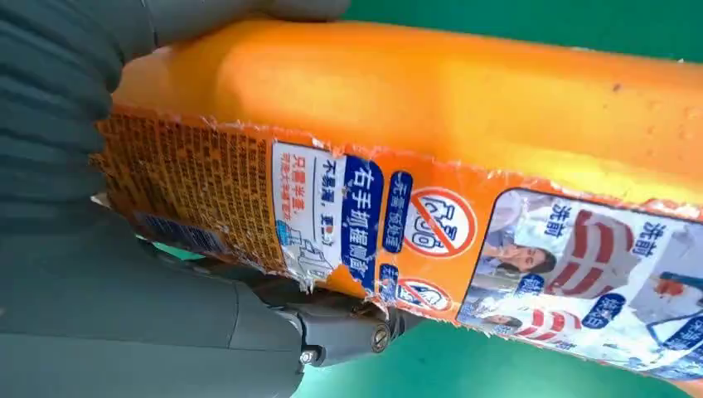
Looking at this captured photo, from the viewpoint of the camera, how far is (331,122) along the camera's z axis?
0.081 m
